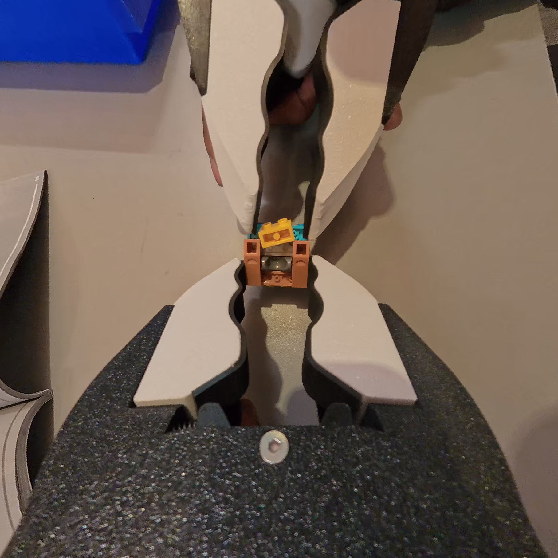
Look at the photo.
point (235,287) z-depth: 102 millimetres
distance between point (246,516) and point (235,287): 72 millimetres
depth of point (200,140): 194 millimetres
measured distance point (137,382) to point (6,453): 141 millimetres
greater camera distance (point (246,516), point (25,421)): Point (25,421)
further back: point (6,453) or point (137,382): Point (6,453)
